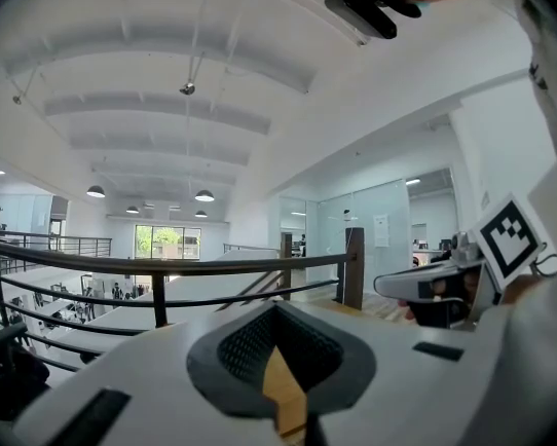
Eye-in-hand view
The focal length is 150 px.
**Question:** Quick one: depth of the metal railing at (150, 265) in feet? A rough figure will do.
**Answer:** About 2 feet.

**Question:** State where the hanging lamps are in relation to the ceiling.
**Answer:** The lamps hang under the white arched ceiling.

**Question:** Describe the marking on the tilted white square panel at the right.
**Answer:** It has a black square with a blocky white pattern inside, like a fiducial marker.

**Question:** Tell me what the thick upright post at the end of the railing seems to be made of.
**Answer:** The post seems to be made of dark brown wood.

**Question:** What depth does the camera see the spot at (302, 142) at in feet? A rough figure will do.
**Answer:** About 8 feet.

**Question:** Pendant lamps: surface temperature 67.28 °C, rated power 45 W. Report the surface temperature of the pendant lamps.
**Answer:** The surface temperature of the pendant lamps is 67.28 °C.

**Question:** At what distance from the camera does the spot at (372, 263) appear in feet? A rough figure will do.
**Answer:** About 11 feet.

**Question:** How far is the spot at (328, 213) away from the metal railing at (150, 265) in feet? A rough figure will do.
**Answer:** About 15 feet.

